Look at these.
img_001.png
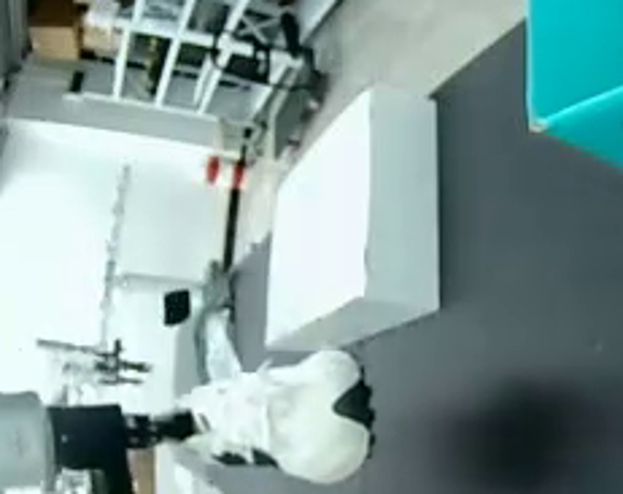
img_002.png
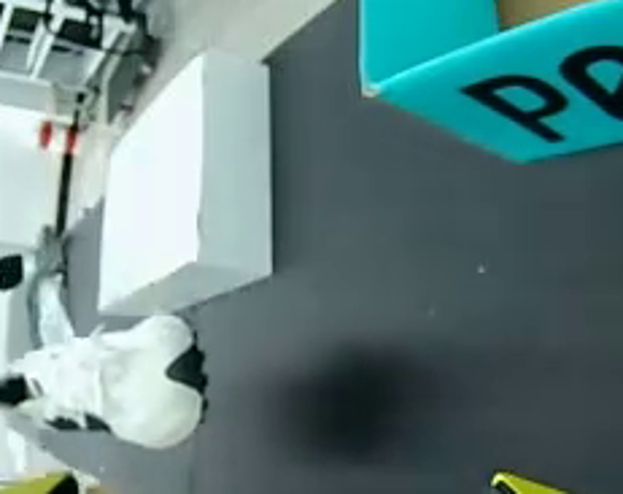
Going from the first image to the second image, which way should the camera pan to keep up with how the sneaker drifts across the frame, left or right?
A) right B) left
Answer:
B
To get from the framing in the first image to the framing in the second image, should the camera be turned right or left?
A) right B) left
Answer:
A
